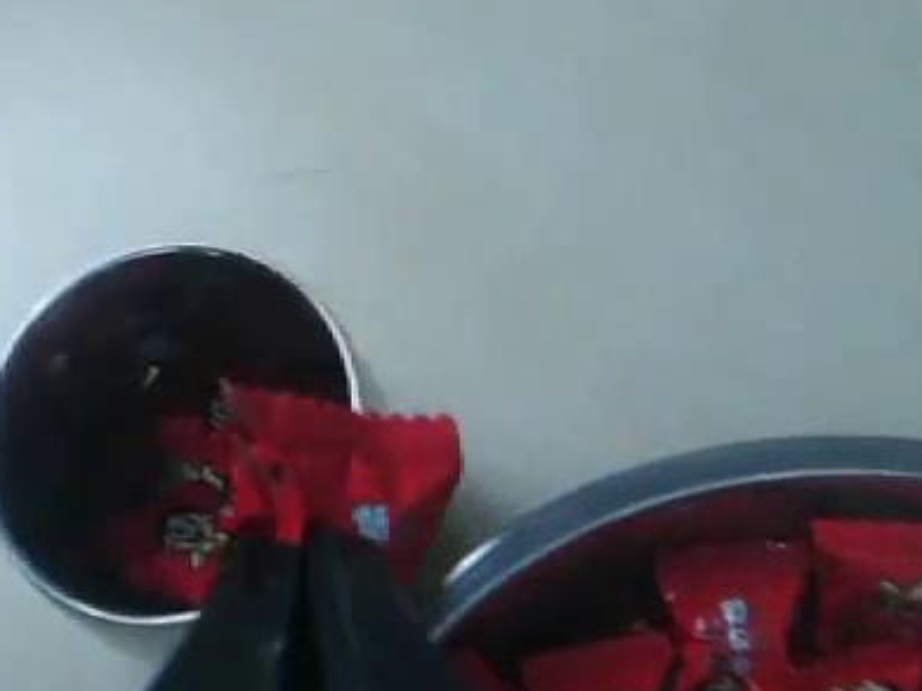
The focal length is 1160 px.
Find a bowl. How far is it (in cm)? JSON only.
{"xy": [137, 340], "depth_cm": 22.8}
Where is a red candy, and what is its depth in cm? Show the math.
Location: (887, 571)
Opposite edges: (898, 521), (904, 637)
Apparent span = √((904 − 898)² + (637 − 521)²) = 116 px
True span ≈ 2.2 cm
Depth = focal length × true span / apparent span = 1160 × 2.2 / 116 = 22.0 cm
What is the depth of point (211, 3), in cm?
32.1
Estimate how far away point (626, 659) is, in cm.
22.6
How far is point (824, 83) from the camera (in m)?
0.283
